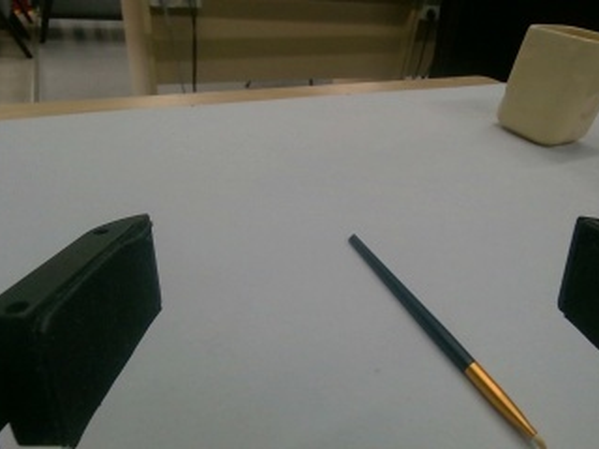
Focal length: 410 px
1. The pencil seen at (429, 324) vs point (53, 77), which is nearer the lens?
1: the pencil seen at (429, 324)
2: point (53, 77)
1
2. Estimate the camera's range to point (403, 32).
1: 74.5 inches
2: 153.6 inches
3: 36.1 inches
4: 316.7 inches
1
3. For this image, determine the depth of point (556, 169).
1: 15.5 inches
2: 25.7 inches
1
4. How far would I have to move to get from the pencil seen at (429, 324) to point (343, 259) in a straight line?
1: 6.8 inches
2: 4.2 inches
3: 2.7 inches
3
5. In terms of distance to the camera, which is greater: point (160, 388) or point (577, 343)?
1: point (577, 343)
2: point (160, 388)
1
